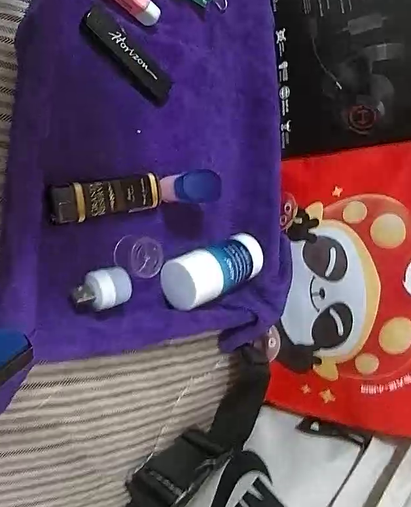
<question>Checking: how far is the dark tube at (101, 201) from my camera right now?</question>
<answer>232 millimetres</answer>
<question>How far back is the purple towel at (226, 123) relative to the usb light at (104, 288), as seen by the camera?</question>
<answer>97 millimetres</answer>
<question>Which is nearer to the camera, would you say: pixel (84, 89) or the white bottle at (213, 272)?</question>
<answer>Pixel (84, 89)</answer>
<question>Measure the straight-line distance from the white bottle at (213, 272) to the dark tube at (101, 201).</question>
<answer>88 millimetres</answer>
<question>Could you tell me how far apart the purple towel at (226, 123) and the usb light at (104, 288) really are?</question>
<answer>178 millimetres</answer>
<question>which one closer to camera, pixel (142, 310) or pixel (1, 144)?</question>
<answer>Pixel (1, 144)</answer>
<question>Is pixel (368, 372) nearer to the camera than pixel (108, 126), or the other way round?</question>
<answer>Pixel (108, 126)</answer>
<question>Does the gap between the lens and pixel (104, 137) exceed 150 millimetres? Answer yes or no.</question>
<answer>Yes</answer>
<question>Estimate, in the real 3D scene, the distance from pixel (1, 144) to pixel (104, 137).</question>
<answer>68 millimetres</answer>
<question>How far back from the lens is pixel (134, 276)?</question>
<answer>252 millimetres</answer>
